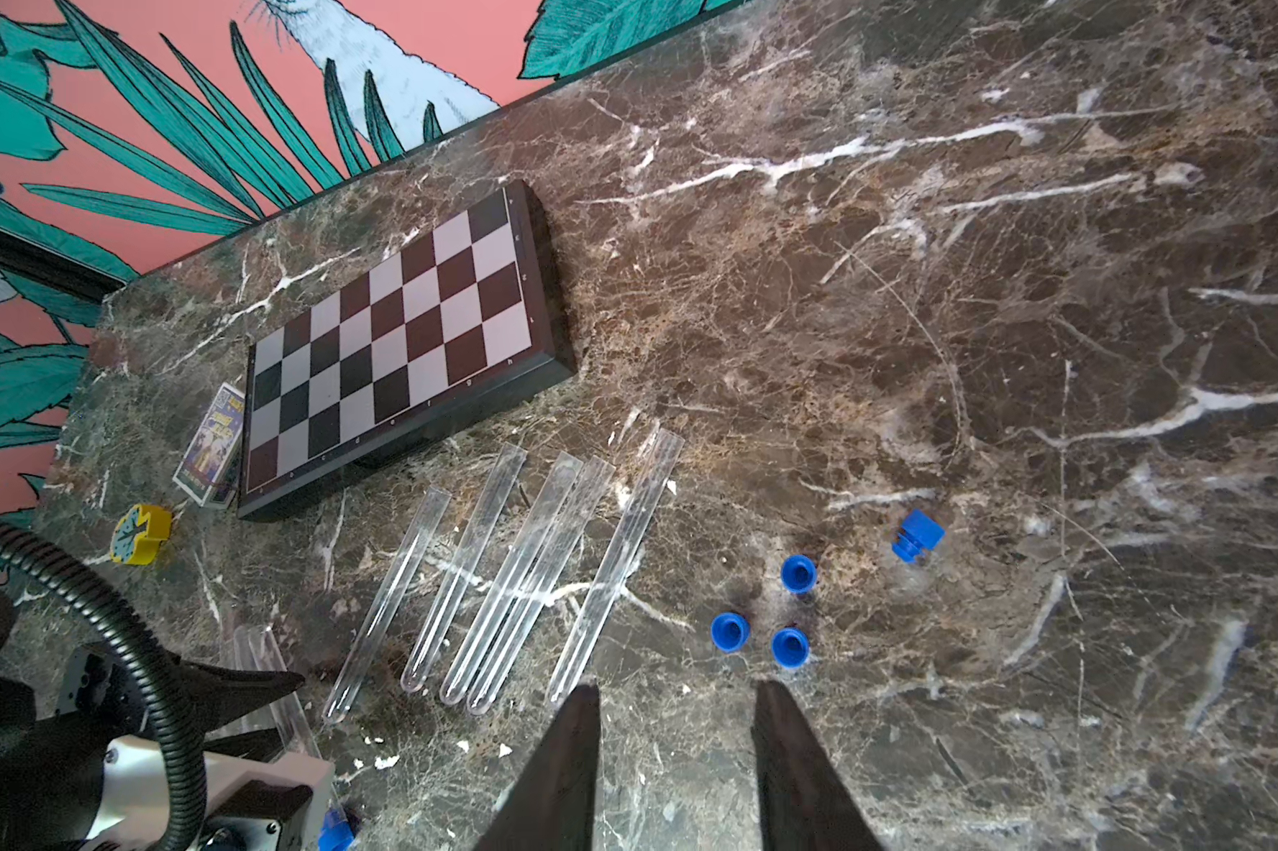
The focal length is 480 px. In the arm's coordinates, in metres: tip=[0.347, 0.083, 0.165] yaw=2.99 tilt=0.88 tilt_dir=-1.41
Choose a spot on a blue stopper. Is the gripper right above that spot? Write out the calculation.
Blue stopper: at (731, 624)
Spot straight below the gripper: (784, 661)
Gap right in the picture ≈ -0.022 m
Gap up in the picture ≈ 0.015 m
Picture right, in the arm's axes = (cos(yaw), sin(yaw)) = (cos(2.99), sin(2.99)) = (-0.989, 0.151)
Picture up, in the arm's axes = (-sin(yaw), cos(yaw)) = (-0.151, -0.989)
Move = gap right × picture right + gap up × picture up = -0.022 × (-0.989, 0.151) + 0.015 × (-0.151, -0.989) = (0.019, -0.018) m
New position = tip + move = (0.347, 0.083) + (0.019, -0.018) = (0.366, 0.065) m
Distance to move = √(0.019² + (-0.018)²) = 0.026 m
Lined up (within 0.02 m)? 0.026 ≥ 0.02, so no
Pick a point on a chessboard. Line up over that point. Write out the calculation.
Chessboard: at (434, 343)
Spot straight below the gripper: (784, 661)
Gap right in the picture ≈ -0.216 m
Gap up in the picture ≈ 0.182 m
Picture right, in the arm's axes = (cos(yaw), sin(yaw)) = (cos(2.99), sin(2.99)) = (-0.989, 0.151)
Picture up, in the arm's axes = (-sin(yaw), cos(yaw)) = (-0.151, -0.989)
Move = gap right × picture right + gap up × picture up = -0.216 × (-0.989, 0.151) + 0.182 × (-0.151, -0.989) = (0.186, -0.213) m
New position = tip + move = (0.347, 0.083) + (0.186, -0.213) = (0.533, -0.130) m
Distance to move = √(0.186² + (-0.213)²) = 0.283 m
Lined up to begin with (within 0.02 m)? 0.283 ≥ 0.02, so no
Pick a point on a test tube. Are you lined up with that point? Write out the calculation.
Test tube: at (428, 514)
Spot straight below the gripper: (784, 661)
Gap right in the picture ≈ -0.232 m
Gap up in the picture ≈ 0.080 m
Picture right, in the arm's axes = (cos(yaw), sin(yaw)) = (cos(2.99), sin(2.99)) = (-0.989, 0.151)
Picture up, in the arm's axes = (-sin(yaw), cos(yaw)) = (-0.151, -0.989)
Move = gap right × picture right + gap up × picture up = -0.232 × (-0.989, 0.151) + 0.080 × (-0.151, -0.989) = (0.217, -0.114) m
New position = tip + move = (0.347, 0.083) + (0.217, -0.114) = (0.564, -0.031) m
Distance to move = √(0.217² + (-0.114)²) = 0.245 m
Lined up (within 0.02 m)? 0.245 ≥ 0.02, so no
